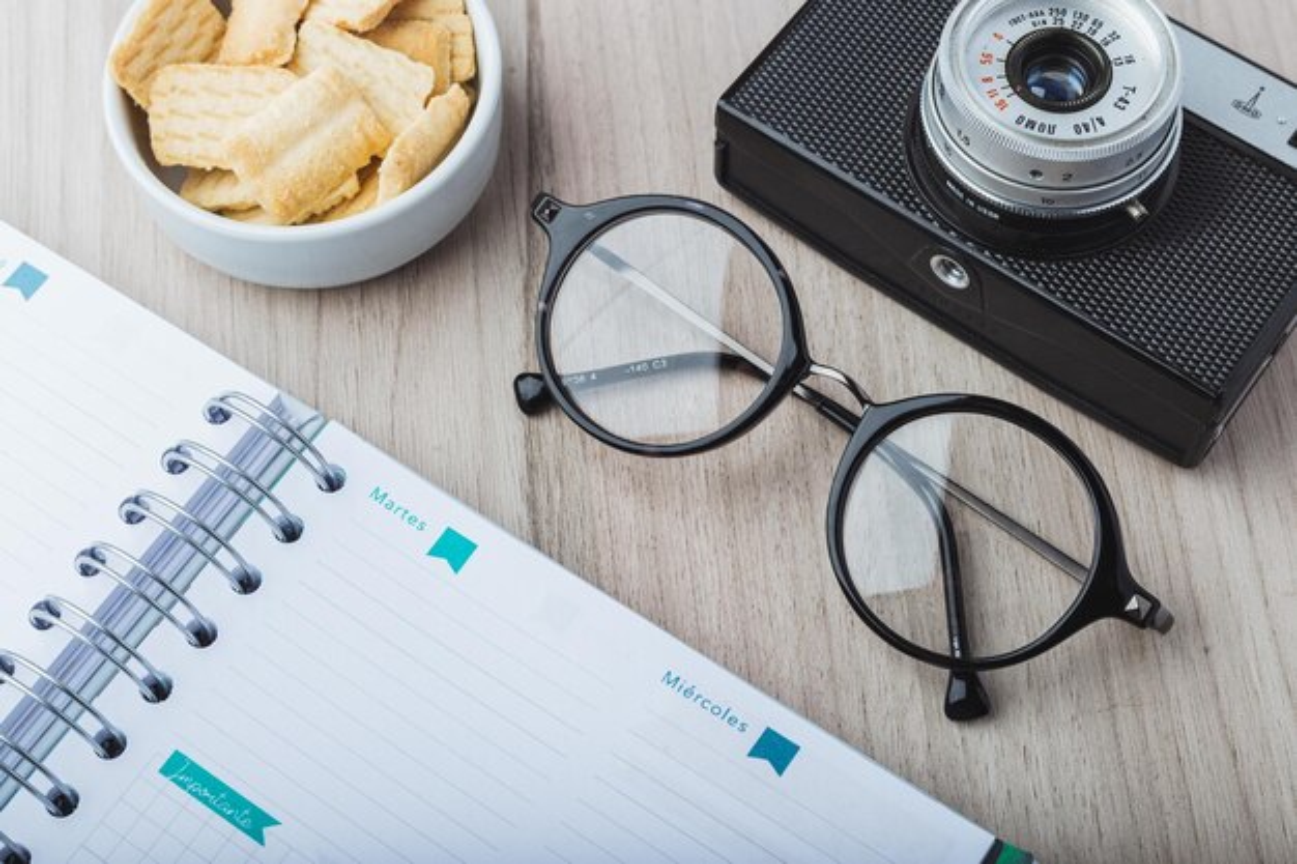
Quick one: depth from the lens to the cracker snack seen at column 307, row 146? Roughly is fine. approx. 47 cm
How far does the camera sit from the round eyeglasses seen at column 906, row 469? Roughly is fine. approx. 47 cm
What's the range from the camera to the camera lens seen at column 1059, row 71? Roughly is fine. approx. 46 cm
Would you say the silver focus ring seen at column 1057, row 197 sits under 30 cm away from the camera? no
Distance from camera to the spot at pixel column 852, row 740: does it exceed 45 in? no
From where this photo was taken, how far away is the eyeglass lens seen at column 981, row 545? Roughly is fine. approx. 47 cm
